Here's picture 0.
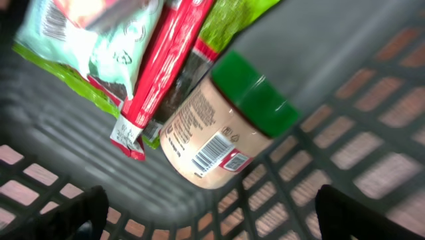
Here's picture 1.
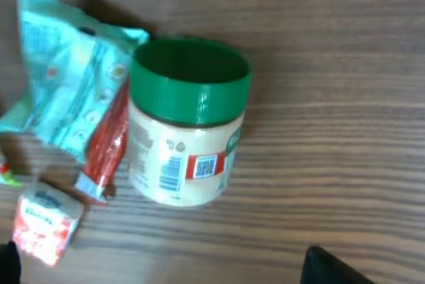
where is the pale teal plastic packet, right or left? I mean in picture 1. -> Left.
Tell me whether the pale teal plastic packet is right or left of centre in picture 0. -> Left.
